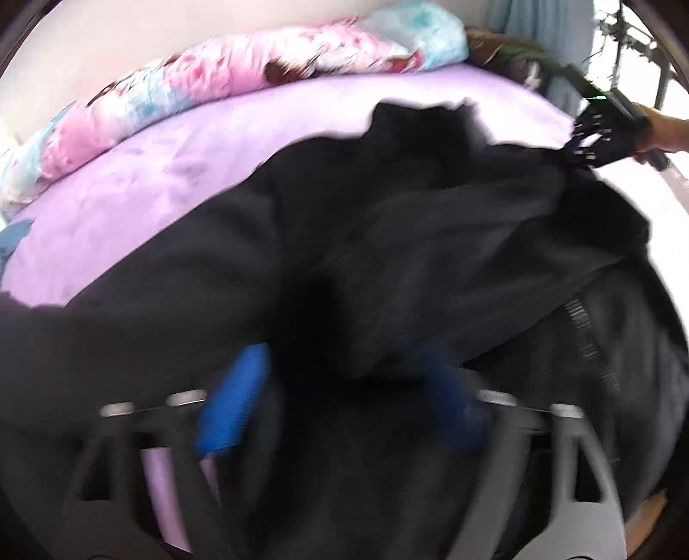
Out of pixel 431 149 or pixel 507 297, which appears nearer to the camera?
pixel 507 297

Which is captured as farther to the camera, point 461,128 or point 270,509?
point 461,128

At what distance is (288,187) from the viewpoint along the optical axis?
9.68 inches

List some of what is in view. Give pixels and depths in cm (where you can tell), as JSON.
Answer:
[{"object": "floral pillow", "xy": [241, 65], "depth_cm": 51.4}, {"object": "black garment", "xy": [388, 259]}]

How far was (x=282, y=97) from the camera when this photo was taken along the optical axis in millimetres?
520

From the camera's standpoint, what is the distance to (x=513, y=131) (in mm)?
407

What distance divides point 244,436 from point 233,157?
372 millimetres

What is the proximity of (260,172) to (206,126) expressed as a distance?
36.3 centimetres

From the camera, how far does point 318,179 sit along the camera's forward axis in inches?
9.89

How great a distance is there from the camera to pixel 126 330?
155 millimetres

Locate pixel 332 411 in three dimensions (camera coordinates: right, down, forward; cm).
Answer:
(-0.6, 7.3, 14.5)

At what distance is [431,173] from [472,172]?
0.187 ft

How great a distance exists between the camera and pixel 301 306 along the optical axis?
18.3 cm

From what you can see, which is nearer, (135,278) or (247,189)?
(135,278)

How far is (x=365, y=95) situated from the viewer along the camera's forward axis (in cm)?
49.4

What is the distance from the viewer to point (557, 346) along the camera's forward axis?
0.156m

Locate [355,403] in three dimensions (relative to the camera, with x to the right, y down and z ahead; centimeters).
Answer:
(0.8, 6.9, 14.8)

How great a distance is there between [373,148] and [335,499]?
1.054 feet
